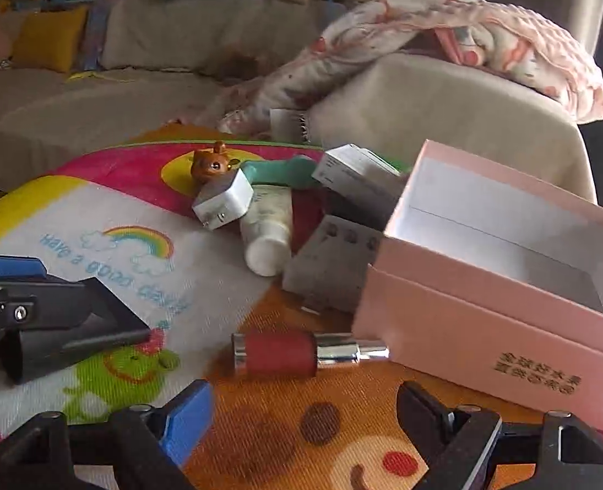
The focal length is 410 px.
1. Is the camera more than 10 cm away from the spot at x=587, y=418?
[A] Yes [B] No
[A]
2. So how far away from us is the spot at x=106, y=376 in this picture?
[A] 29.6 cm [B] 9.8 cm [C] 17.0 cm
[C]
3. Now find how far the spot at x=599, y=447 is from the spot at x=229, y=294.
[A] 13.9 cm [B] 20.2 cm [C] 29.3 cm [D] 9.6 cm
[B]
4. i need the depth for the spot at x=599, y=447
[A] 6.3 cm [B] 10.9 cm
[A]
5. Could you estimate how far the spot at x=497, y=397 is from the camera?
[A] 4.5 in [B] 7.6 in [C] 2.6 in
[B]
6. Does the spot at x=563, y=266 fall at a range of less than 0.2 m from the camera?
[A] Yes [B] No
[B]
